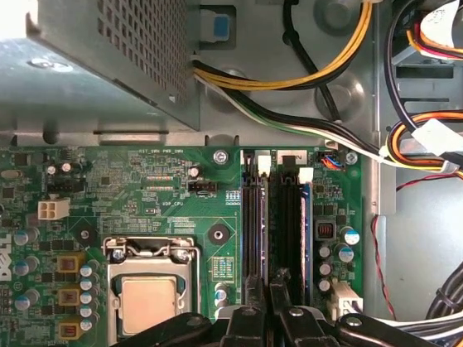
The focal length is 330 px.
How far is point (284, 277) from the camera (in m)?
0.165
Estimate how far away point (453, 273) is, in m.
0.140
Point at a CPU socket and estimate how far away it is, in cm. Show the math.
Location: (153, 277)
Endpoints: (107, 291), (199, 286)
Apparent size = √((199 - 107)² + (291 - 286)²) = 92 px
Physical size ≈ 5.0 cm
Distance from the camera = focal length · physical size / apparent size = 330 · 5.0 / 92 = 17.9 cm
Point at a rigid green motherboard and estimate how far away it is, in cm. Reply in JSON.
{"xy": [108, 241], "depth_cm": 17.9}
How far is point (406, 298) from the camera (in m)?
0.197
